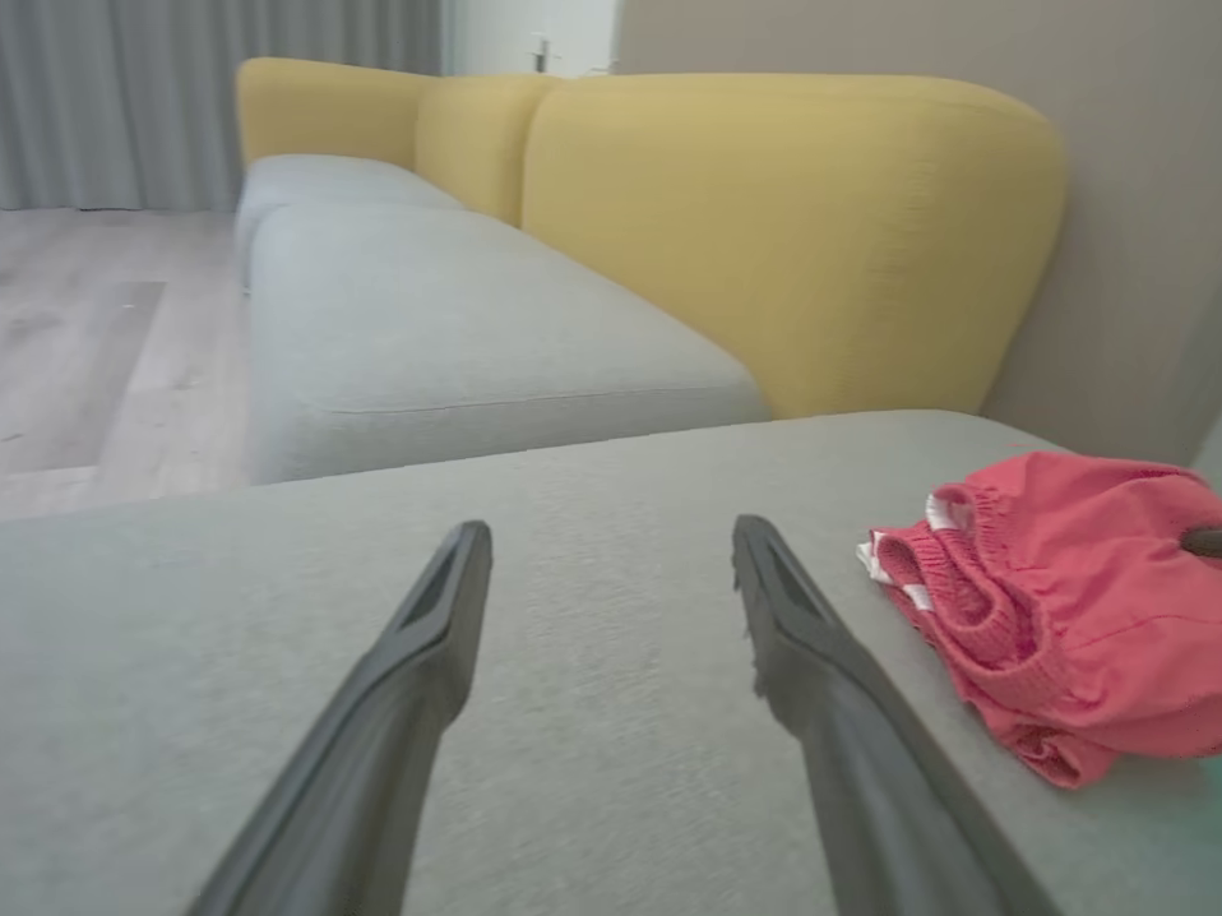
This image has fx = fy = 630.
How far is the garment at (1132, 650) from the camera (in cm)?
25.0
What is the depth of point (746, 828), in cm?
20.4
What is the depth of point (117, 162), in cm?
275.1
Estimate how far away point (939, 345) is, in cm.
73.6
